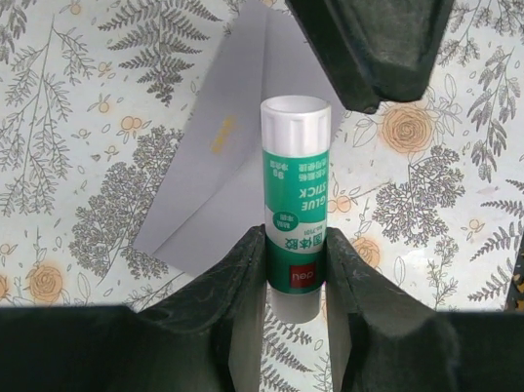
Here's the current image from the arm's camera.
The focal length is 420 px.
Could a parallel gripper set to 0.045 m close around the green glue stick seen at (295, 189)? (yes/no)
Yes

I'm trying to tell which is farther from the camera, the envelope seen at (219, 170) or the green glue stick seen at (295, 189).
envelope

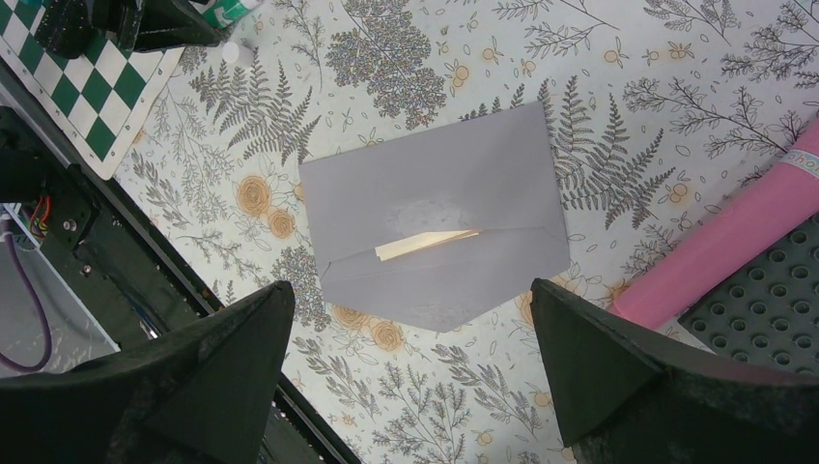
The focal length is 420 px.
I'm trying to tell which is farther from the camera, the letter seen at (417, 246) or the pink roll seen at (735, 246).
letter

